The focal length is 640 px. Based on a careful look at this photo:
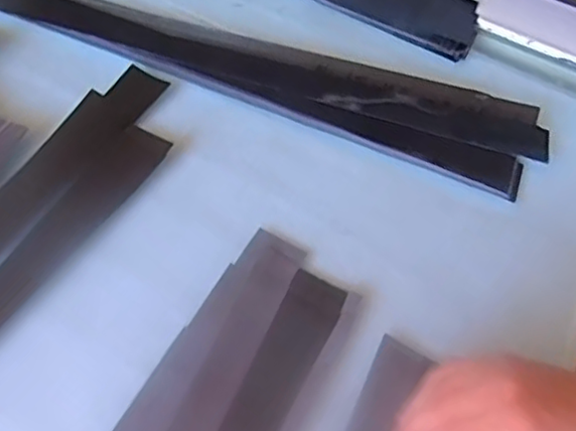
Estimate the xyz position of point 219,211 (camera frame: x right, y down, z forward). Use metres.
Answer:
(-0.064, -0.003, 0.592)

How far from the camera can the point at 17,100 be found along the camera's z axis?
64.5cm

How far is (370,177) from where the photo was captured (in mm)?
619

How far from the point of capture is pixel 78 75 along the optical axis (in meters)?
0.660

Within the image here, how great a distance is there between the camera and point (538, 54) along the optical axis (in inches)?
28.06

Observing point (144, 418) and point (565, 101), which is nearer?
point (144, 418)

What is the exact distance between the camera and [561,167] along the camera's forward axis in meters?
0.620

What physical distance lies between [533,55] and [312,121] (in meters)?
0.273

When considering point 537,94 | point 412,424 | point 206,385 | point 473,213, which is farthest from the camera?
point 537,94

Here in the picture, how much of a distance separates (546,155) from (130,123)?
1.329ft

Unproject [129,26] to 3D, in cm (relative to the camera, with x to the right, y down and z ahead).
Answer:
(-16.9, -20.0, 68.3)

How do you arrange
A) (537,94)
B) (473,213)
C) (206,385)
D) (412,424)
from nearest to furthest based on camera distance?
(412,424) → (206,385) → (473,213) → (537,94)

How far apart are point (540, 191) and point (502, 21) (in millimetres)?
222

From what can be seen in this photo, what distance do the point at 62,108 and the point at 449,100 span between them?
15.31 inches

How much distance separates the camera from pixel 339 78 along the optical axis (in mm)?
657

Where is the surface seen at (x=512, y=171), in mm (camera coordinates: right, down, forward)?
(213, -41, 618)

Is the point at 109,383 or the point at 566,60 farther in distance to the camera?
the point at 566,60

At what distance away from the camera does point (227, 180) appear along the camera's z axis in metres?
0.607

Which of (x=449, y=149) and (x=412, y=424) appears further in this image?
(x=449, y=149)

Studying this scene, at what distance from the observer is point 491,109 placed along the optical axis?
65.1cm

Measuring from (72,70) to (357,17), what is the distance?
31.1 centimetres

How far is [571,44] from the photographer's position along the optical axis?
0.712 m

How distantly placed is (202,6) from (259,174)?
0.803 ft
